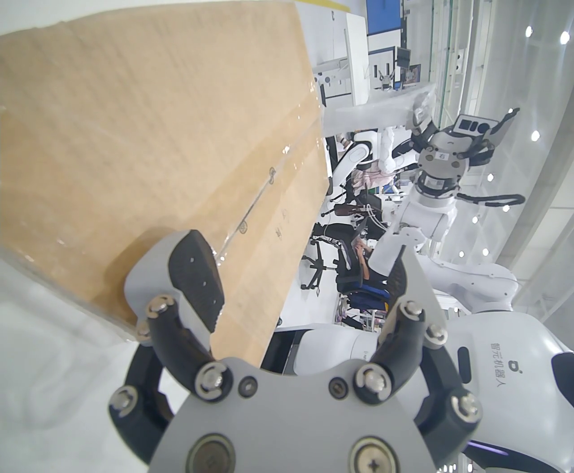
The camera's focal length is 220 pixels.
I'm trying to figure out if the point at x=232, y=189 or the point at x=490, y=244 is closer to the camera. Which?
the point at x=232, y=189

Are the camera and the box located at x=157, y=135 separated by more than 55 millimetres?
yes

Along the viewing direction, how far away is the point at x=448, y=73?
approximately 4781 millimetres

